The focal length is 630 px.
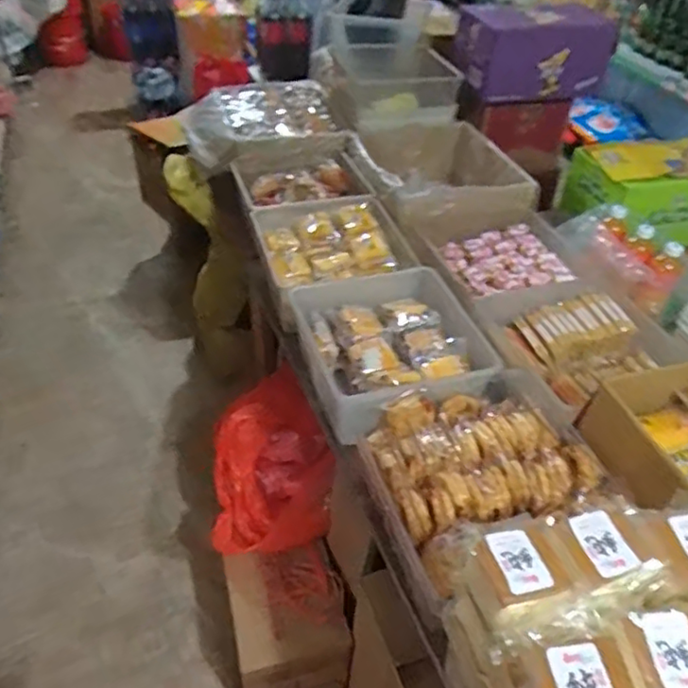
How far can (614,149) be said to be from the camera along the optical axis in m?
1.677

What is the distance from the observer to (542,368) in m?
1.140

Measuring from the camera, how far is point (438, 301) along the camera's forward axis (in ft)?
3.943

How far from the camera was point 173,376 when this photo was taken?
210.2cm

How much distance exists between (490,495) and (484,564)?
19.9cm

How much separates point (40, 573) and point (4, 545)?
14.9cm

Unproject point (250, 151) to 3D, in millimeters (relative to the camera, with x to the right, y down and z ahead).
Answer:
(-224, -463, 1514)

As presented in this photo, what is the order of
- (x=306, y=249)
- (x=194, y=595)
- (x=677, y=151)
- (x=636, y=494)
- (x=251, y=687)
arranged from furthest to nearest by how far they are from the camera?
(x=677, y=151)
(x=194, y=595)
(x=306, y=249)
(x=251, y=687)
(x=636, y=494)

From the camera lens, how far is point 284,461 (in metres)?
1.342

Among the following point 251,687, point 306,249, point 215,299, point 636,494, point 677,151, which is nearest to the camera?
point 636,494

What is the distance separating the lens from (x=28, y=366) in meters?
2.110

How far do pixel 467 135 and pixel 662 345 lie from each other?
74.1 cm

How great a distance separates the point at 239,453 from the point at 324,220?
21.12 inches

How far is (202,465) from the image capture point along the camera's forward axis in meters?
1.765

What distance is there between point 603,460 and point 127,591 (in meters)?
1.112

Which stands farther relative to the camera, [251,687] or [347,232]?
[347,232]

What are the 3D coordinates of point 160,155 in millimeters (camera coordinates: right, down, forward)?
(-591, -606, 2022)

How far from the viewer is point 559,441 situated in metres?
0.928

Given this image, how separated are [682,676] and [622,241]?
92.2 centimetres

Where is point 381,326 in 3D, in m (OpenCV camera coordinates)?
(0.070, -0.033, 1.182)

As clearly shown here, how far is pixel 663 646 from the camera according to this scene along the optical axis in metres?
0.577

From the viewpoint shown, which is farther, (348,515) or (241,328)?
(241,328)

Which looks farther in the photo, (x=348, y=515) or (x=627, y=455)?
(x=348, y=515)
